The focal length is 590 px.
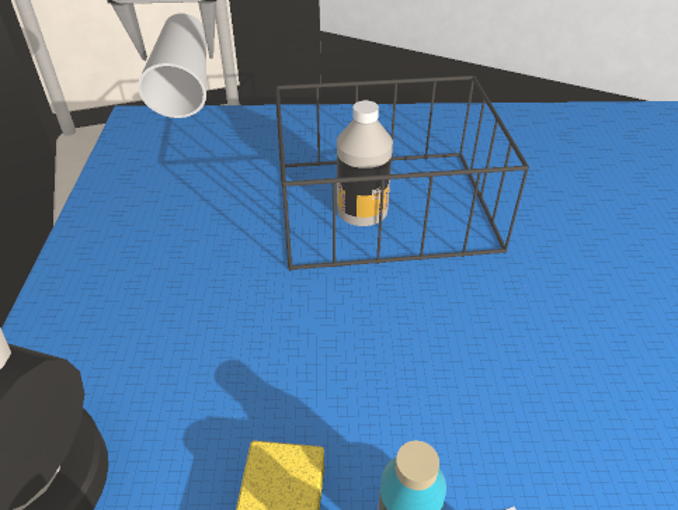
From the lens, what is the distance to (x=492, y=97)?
236.9 centimetres

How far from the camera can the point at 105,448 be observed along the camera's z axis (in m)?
0.540

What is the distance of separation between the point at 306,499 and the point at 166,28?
1.576 feet

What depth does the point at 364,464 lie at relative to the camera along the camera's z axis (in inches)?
21.28

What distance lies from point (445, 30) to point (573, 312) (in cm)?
216.4

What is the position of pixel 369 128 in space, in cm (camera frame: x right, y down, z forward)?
(3.7, -15.0, 68.9)

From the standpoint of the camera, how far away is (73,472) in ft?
1.636

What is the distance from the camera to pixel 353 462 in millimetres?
541

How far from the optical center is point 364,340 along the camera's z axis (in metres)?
0.639

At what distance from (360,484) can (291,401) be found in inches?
4.14

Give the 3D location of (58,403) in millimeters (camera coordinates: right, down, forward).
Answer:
(-211, 111, 449)

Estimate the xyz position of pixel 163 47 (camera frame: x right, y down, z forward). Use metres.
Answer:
(-0.176, -0.208, 0.582)

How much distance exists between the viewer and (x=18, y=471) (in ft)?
1.386

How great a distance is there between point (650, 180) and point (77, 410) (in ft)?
2.583

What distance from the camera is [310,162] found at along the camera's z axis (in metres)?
0.873

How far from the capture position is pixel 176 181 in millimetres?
838

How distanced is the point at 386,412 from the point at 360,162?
0.291 meters
